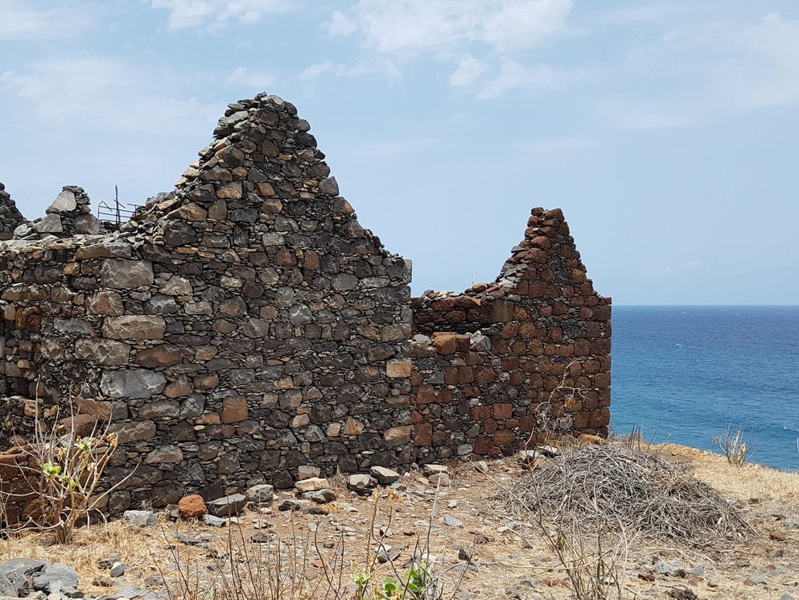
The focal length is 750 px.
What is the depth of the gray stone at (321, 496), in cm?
814.1
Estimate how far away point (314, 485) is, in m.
8.391
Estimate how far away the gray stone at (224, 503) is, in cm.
748.0
